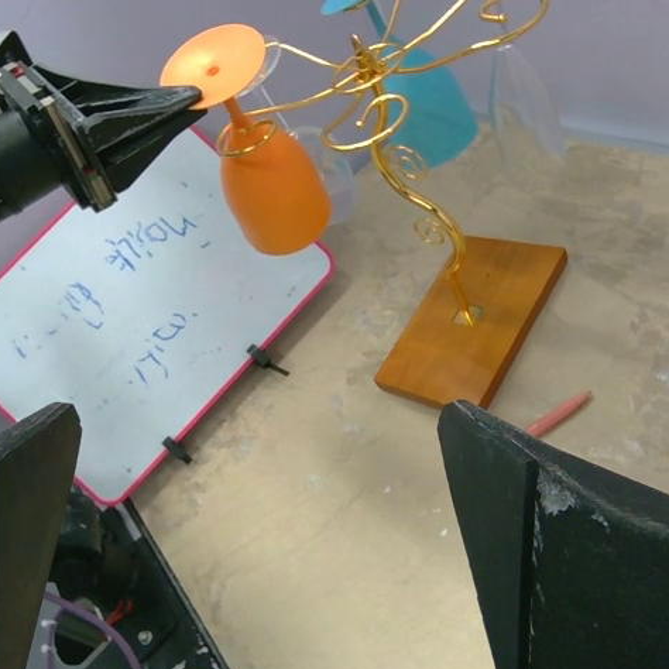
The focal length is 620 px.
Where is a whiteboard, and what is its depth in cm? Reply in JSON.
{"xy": [113, 325], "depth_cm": 74.6}
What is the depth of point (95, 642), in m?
0.66
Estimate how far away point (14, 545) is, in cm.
11.1
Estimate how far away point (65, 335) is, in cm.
74.0
